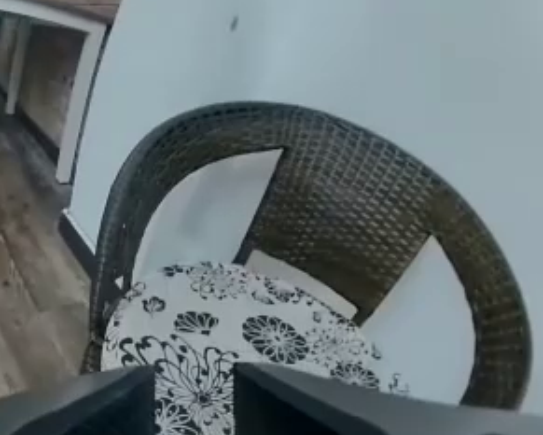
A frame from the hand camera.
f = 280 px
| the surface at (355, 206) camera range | 474 millimetres |
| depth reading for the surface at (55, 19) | 651 millimetres |
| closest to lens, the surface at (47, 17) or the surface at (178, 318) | The surface at (178, 318) |
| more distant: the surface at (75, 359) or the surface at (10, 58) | The surface at (10, 58) |
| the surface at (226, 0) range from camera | 431 millimetres |
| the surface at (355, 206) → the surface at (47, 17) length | 1080 millimetres |
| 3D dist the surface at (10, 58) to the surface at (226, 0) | 2283 millimetres |
